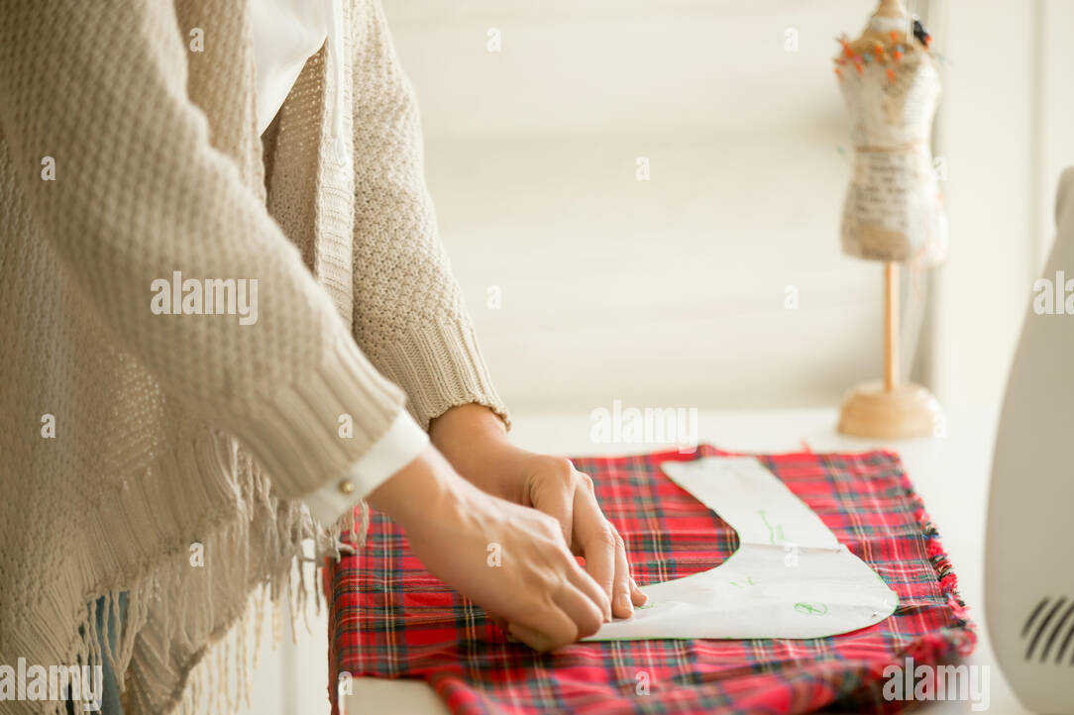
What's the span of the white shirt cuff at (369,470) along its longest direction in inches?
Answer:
3.0 in
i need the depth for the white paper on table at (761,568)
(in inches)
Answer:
49.9 in
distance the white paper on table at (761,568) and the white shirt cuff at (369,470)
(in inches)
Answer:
12.5 in
